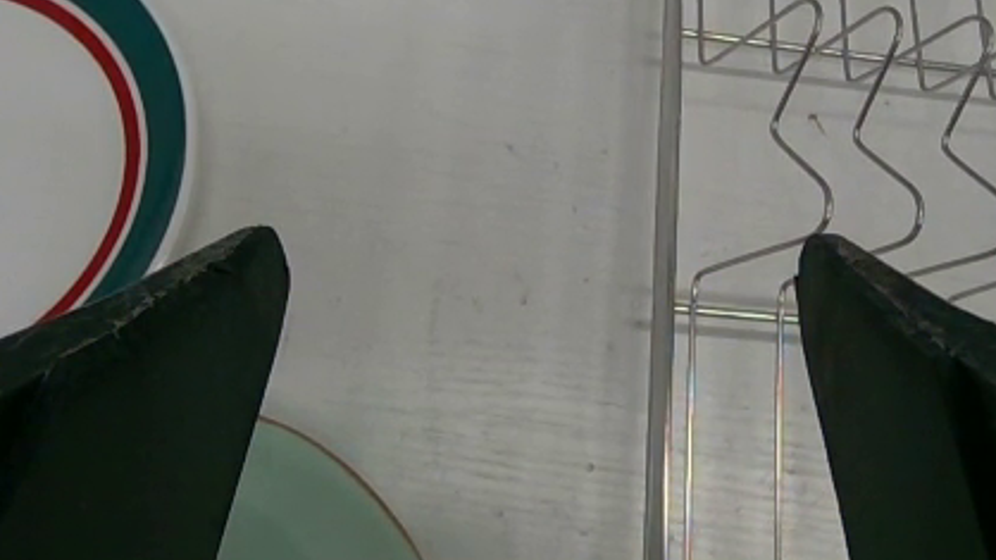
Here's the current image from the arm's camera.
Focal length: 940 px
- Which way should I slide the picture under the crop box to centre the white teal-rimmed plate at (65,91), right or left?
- Right
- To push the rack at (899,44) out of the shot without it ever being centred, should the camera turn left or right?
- Left
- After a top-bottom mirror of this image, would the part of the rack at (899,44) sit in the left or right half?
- Right
